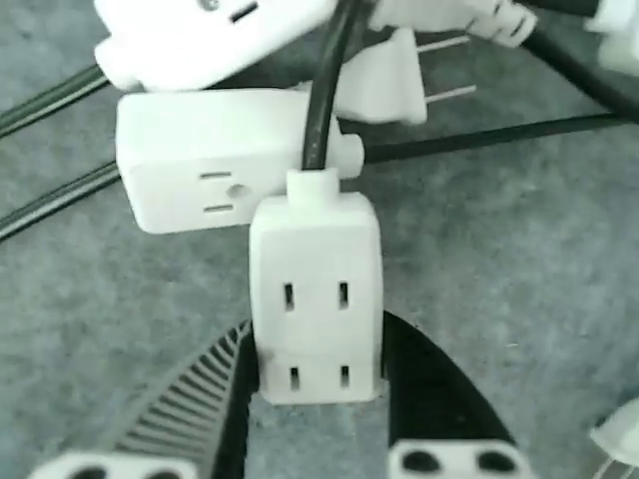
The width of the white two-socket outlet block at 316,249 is 31 millimetres.
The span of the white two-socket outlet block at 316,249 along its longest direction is 59 millimetres.
